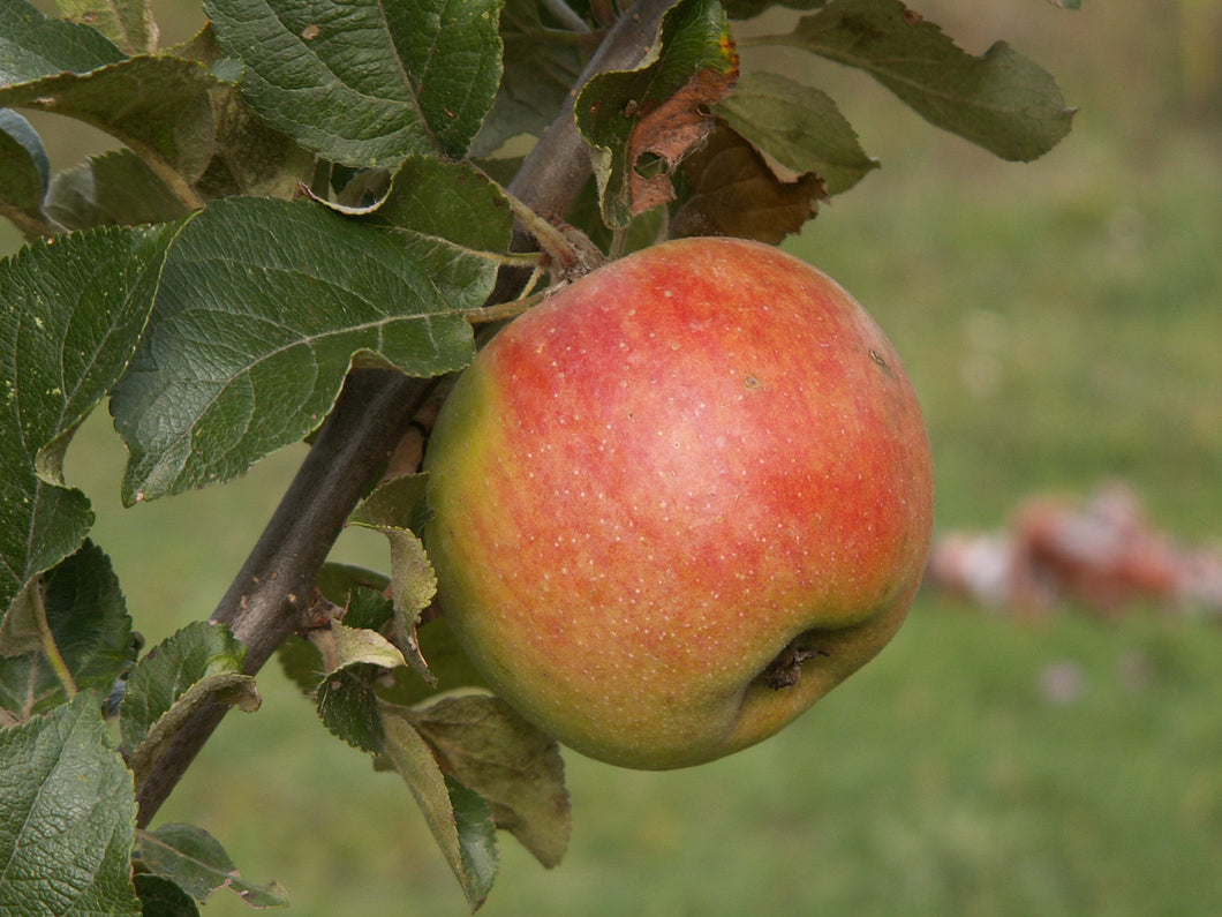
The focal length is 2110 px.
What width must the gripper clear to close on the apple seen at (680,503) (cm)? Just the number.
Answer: 7.7
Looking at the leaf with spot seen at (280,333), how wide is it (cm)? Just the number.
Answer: 3.2
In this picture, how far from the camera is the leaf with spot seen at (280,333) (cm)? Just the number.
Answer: 28.8
